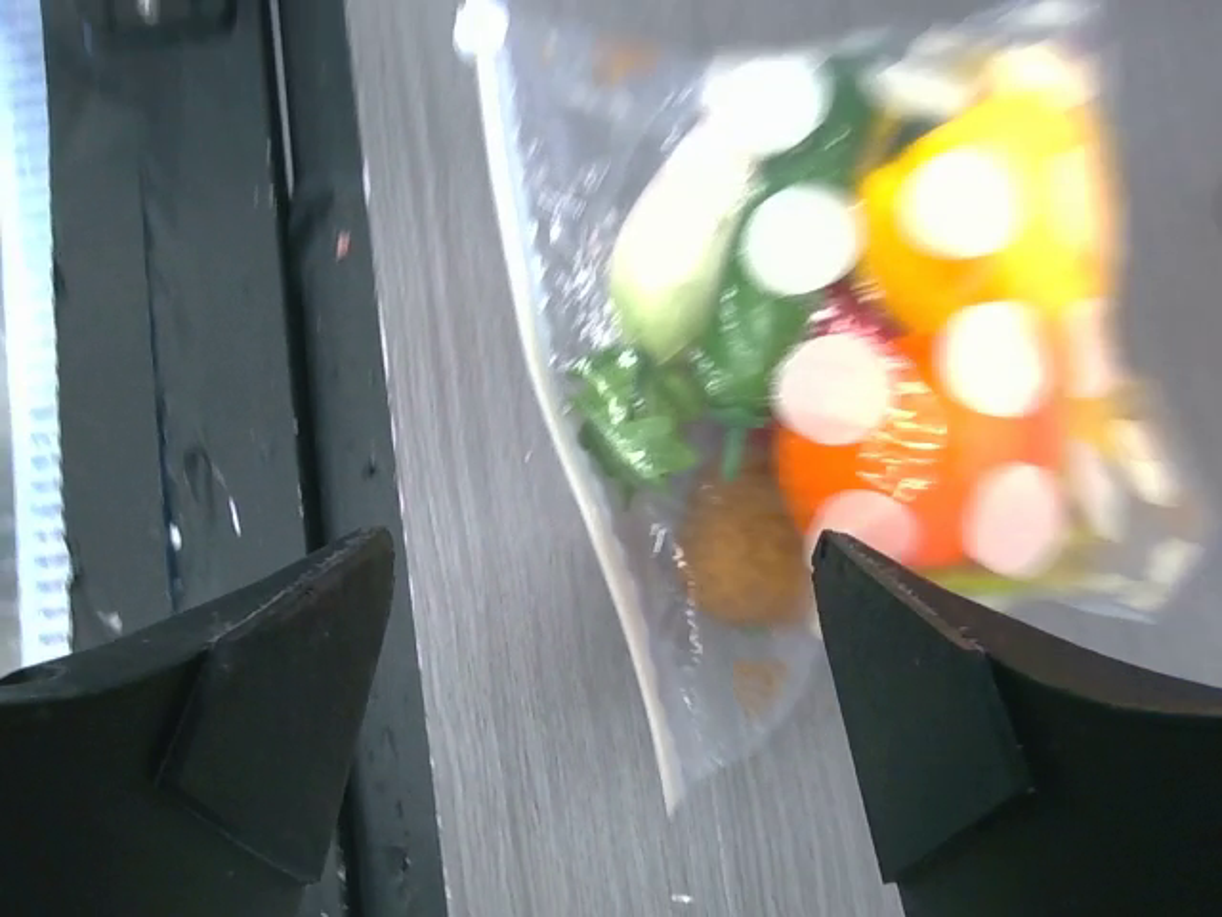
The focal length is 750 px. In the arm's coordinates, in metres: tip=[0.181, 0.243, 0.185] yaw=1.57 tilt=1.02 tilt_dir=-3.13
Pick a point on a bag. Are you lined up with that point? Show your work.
Bag: at (816, 276)
Where the gripper would land if lowered vertically: (611, 558)
Error right in the picture ≈ 0.055 m
Error up in the picture ≈ 0.072 m
Picture right, in the arm's axes = (cos(yaw), sin(yaw)) = (cos(1.57), sin(1.57)) = (0.001, 1.000)
Picture up, in the arm's axes = (-sin(yaw), cos(yaw)) = (-1.000, 0.001)
Move = error right × picture right + error up × picture up = 0.055 × (0.001, 1.000) + 0.072 × (-1.000, 0.001) = (-0.072, 0.055) m
Goal = tip + move = (0.181, 0.243) + (-0.072, 0.055) = (0.109, 0.298) m
Length of the move = √((-0.072)² + 0.055²) = 0.091 m
Lined up (within 0.02 m)? 0.091 ≥ 0.02, so no
